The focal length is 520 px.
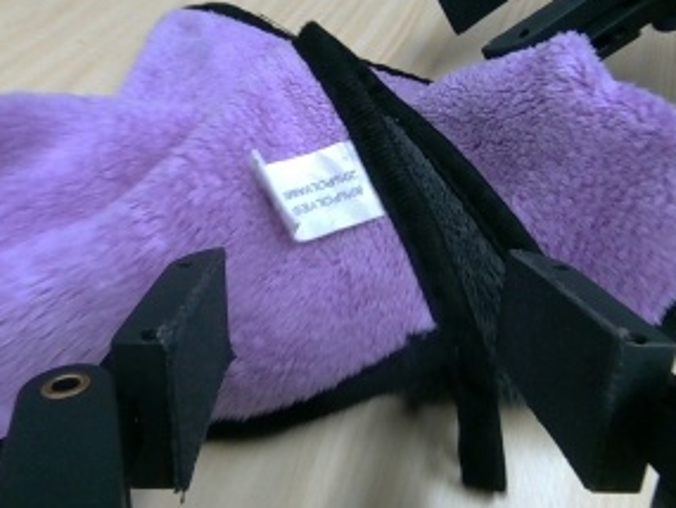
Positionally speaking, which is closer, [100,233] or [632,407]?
[632,407]

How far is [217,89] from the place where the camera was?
0.20m

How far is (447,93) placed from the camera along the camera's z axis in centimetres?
15.8

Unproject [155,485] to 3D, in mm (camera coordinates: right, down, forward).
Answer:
(-26, 32, 71)

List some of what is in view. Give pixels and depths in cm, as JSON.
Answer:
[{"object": "cloth", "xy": [55, 226], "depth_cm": 12.2}, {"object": "white label", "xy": [316, 191], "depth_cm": 12.9}]

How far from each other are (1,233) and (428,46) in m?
0.19

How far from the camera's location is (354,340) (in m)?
0.13

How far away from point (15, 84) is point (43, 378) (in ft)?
0.60

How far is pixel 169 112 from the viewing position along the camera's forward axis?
138 millimetres

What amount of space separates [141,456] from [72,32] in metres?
0.22

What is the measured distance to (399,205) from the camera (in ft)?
0.42

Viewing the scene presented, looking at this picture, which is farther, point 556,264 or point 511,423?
point 511,423

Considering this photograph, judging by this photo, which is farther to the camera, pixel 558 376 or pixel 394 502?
pixel 394 502

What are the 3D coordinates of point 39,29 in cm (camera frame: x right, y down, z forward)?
(-13.4, -10.0, 22.4)

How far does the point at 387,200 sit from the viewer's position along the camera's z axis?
130 millimetres

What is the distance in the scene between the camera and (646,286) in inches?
5.72

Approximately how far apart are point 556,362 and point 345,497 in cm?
6.5

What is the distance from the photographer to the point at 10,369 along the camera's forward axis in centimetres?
11.3
